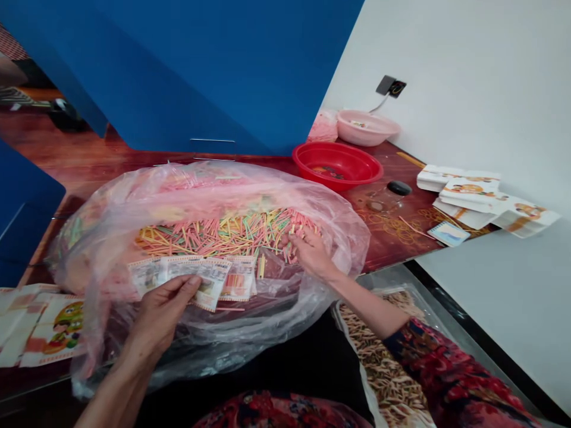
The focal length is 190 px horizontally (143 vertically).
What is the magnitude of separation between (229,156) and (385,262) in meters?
0.681

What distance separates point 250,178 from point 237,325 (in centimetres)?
40.4

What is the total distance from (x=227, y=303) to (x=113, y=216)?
0.287 m

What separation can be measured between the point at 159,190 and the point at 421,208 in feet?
2.664

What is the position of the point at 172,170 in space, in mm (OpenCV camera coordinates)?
(-276, -142, 441)

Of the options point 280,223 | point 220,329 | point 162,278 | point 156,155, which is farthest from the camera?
point 156,155

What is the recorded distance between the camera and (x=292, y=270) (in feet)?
1.360

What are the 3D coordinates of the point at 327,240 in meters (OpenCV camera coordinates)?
(0.103, 0.086, 0.468)

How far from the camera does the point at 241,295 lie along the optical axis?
34.8 cm

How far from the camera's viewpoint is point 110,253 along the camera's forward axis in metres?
0.288

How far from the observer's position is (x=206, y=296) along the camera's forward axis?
0.279m

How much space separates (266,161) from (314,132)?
256mm

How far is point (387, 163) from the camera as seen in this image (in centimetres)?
90.4

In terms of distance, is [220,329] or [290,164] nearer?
[220,329]

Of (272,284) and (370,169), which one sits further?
(370,169)

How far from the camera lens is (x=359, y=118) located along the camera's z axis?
3.444 ft

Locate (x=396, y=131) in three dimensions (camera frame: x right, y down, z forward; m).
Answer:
(0.546, -0.542, 0.932)

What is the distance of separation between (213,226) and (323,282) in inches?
11.07

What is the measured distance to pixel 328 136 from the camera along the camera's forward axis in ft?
2.648

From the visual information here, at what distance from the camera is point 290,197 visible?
466mm

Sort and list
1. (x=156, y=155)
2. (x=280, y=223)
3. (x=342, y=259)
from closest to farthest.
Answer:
(x=342, y=259) → (x=280, y=223) → (x=156, y=155)

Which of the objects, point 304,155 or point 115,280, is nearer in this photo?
point 115,280

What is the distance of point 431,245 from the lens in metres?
0.563
